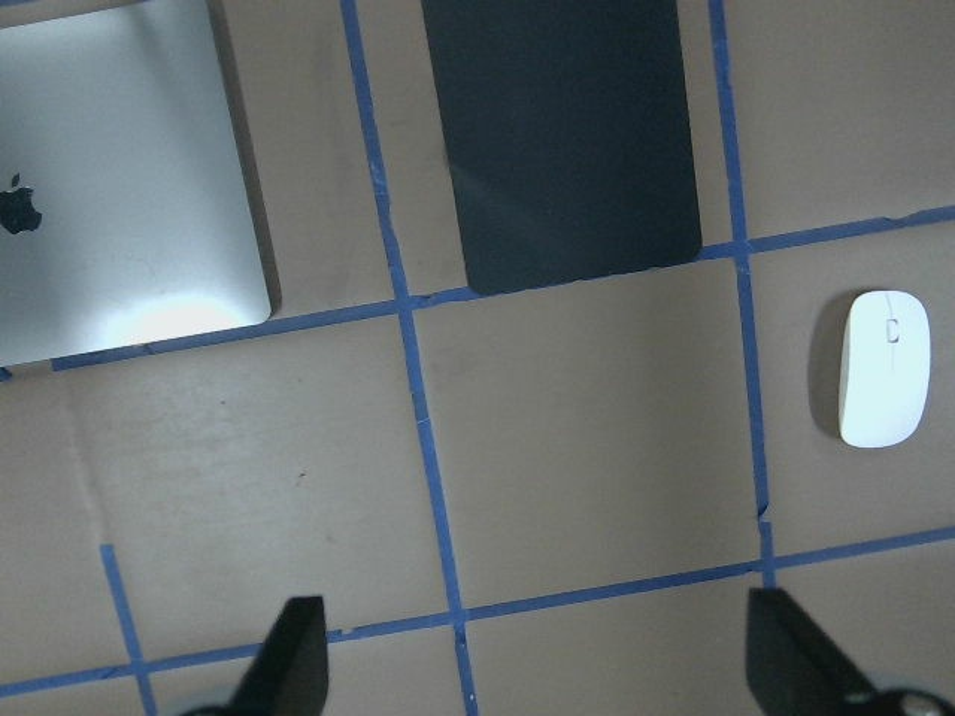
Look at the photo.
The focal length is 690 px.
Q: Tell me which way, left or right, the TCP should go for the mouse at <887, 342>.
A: Relative to my fingers, the mouse at <887, 342> is on my right.
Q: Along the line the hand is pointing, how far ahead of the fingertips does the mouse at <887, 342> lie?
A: Measured along the approach axis, the fingertips are short of the mouse at <887, 342> by 0.317 m.
